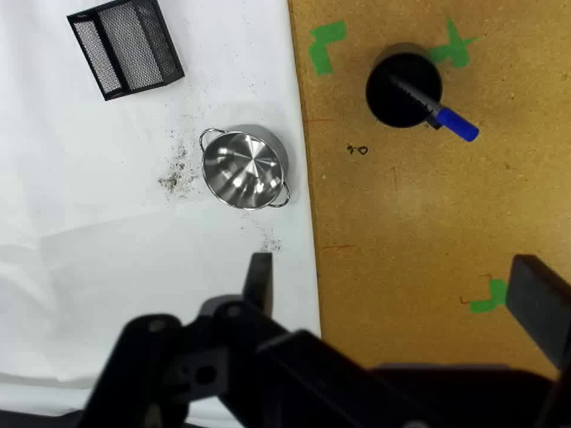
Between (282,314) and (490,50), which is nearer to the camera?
(490,50)

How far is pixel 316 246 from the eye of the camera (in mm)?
736

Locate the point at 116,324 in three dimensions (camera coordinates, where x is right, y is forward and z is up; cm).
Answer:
(-35.0, 93.1, -23.1)

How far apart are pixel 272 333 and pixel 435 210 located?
23.60 inches

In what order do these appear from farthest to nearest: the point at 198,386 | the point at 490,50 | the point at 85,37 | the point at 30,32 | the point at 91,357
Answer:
the point at 91,357, the point at 30,32, the point at 85,37, the point at 490,50, the point at 198,386

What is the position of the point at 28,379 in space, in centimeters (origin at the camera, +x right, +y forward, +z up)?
(-60.1, 106.3, -38.9)

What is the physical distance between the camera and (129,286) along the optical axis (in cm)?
87.1

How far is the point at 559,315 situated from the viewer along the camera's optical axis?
124 mm

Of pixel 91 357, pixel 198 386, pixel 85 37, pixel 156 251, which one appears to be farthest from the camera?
pixel 91 357

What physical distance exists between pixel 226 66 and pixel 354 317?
478mm

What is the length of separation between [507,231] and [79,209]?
72.1cm

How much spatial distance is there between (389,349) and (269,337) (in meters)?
0.763

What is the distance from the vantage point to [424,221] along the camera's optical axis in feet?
2.187

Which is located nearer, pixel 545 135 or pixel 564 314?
pixel 564 314

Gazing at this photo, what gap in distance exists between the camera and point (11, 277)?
0.923m

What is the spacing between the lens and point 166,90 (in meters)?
0.661

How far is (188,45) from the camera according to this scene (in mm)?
621

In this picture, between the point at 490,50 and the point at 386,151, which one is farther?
the point at 386,151

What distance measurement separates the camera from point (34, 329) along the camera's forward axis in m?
0.985

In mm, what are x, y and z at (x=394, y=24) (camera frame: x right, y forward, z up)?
(139, 550, 243)

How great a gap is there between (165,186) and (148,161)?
4.9 centimetres

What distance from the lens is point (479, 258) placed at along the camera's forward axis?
0.674m

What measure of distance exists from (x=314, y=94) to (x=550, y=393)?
579mm
